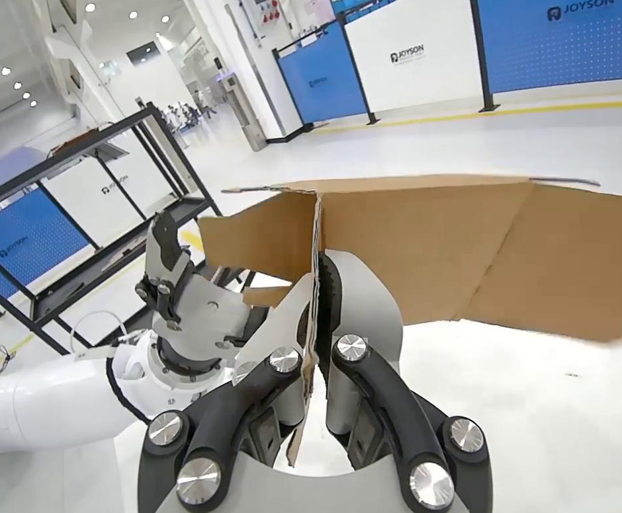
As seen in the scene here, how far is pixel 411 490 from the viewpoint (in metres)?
0.053

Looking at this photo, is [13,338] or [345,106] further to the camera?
[345,106]

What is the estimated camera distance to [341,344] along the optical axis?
3.36 inches

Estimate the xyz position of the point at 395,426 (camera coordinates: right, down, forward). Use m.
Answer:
(0.018, 0.037, 0.065)

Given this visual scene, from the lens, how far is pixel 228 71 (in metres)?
4.048

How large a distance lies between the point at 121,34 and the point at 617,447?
6267 mm

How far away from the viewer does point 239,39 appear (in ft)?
11.794

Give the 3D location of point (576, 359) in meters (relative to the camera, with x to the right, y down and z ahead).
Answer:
(0.266, 0.104, 0.285)

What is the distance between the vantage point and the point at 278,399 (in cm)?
8.0

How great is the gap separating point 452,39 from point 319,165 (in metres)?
1.530

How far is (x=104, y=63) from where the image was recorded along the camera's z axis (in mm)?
4521

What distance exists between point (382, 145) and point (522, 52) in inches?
50.52

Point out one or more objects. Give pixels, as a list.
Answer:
- cardboard [452, 258]

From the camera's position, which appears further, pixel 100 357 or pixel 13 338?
pixel 13 338

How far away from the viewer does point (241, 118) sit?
430.7 centimetres

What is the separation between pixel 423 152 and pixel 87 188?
11.662 ft

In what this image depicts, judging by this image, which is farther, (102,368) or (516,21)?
(516,21)

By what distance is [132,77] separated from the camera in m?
4.519
